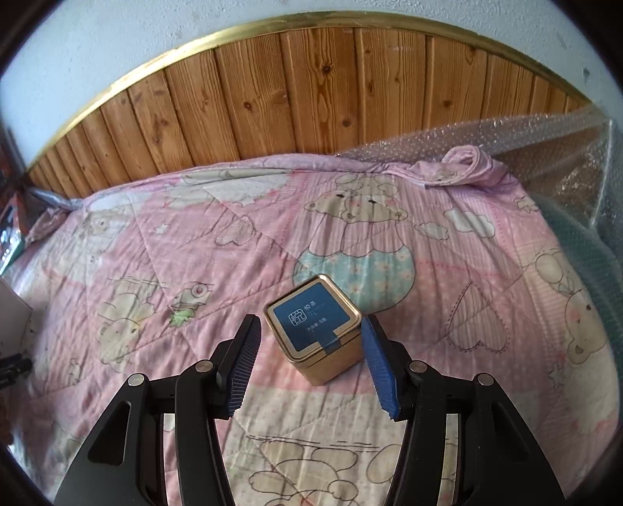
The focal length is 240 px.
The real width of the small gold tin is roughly forty-eight millimetres.
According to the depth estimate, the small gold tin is one hundred thirty-two millimetres from the camera.
